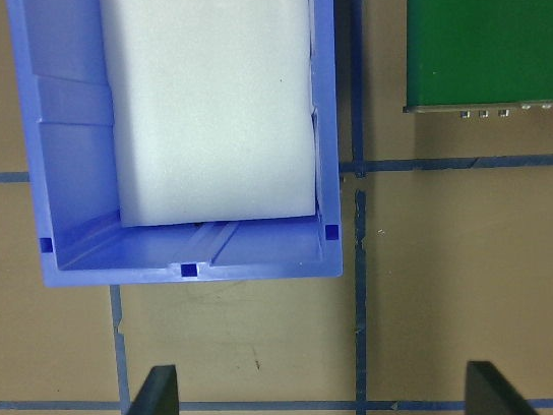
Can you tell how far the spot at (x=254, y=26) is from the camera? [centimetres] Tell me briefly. The range from the camera to the spot at (x=254, y=26) is 38.4 centimetres.
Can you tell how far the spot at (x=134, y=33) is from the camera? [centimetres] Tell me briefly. The range from the camera to the spot at (x=134, y=33) is 39.0 centimetres.
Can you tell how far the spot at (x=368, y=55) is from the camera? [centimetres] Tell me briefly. The range from the camera to the spot at (x=368, y=55) is 41.1 centimetres.
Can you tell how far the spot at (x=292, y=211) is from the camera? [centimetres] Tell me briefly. The range from the camera to the spot at (x=292, y=211) is 40.4 centimetres.
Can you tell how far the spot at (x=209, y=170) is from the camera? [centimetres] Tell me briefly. The range from the camera to the spot at (x=209, y=170) is 40.4 centimetres.
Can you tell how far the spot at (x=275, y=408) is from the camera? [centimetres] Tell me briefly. The range from the camera to the spot at (x=275, y=408) is 47.4 centimetres.
